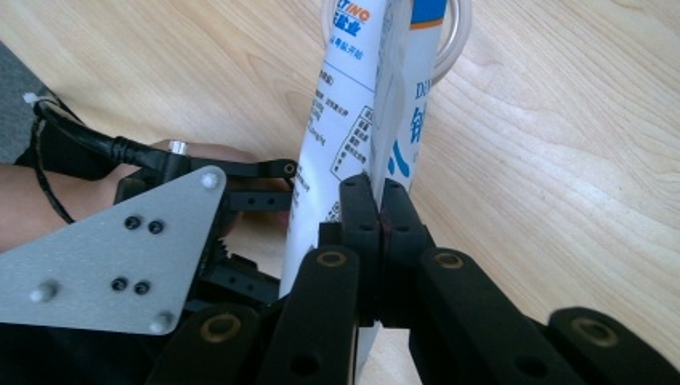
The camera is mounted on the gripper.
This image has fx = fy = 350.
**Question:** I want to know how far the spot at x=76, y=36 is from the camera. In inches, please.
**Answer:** 11.8 inches.

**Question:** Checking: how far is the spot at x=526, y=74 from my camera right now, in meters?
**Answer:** Close to 0.266 meters.

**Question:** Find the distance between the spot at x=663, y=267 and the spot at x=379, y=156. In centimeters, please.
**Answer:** Around 28.3 centimeters, point to point.

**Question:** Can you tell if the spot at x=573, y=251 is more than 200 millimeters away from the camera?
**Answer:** Yes

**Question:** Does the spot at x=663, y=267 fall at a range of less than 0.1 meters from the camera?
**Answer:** No

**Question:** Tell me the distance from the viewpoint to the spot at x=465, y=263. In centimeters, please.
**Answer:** I'd estimate 7.3 centimeters.

